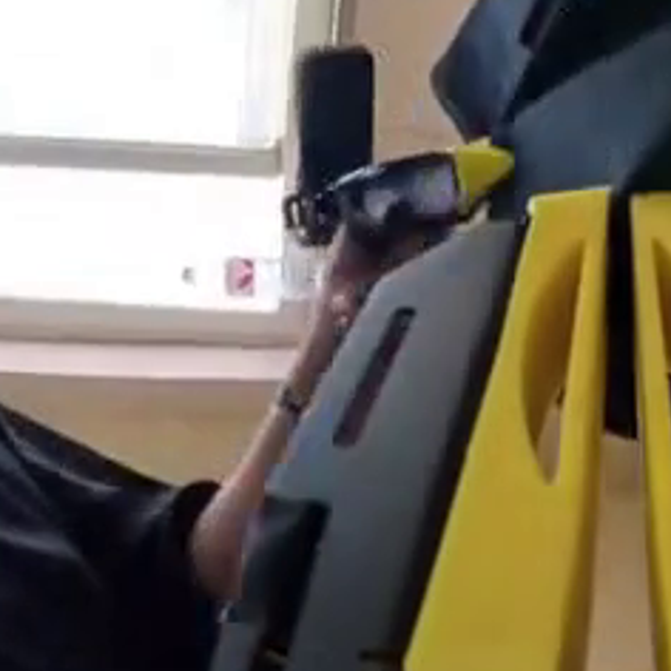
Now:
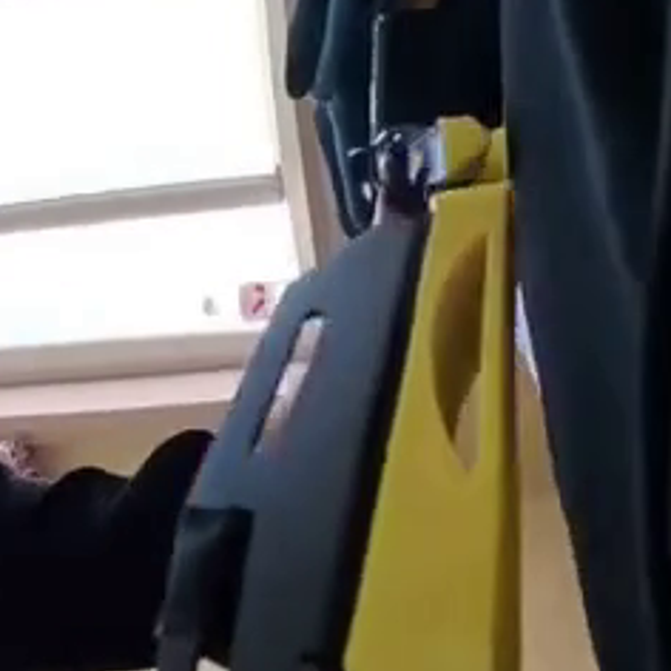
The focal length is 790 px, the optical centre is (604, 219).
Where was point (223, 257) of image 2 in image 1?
[208, 226]
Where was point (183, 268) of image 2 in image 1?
[164, 233]
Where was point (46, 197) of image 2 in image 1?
[17, 136]
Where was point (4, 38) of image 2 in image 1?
out of view
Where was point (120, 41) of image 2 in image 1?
out of view
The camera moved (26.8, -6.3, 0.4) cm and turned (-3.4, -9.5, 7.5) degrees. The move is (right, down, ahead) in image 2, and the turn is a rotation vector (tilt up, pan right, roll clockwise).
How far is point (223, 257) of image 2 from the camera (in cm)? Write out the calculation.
Same point in image 1: (208, 226)
Lens distortion: too large to triangulate
Depth ≈ 159.1 cm
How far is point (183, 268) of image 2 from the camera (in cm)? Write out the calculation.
Same point in image 1: (164, 233)
Lens distortion: too large to triangulate
Depth ≈ 158.1 cm
